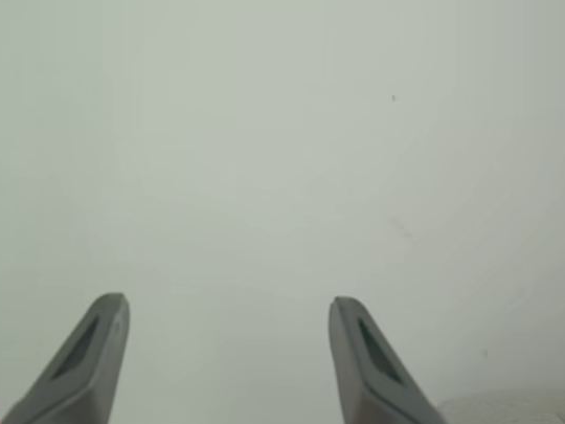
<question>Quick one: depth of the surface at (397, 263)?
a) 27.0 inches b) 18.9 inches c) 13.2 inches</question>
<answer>a</answer>
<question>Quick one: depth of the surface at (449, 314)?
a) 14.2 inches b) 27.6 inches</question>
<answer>b</answer>
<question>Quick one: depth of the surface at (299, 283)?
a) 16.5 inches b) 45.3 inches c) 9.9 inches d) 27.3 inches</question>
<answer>d</answer>
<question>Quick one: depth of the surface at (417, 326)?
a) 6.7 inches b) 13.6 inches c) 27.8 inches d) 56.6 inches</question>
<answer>c</answer>
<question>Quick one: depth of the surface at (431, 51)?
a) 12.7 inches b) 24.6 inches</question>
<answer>b</answer>
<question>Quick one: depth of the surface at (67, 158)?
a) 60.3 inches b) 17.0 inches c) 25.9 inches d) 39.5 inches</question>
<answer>c</answer>
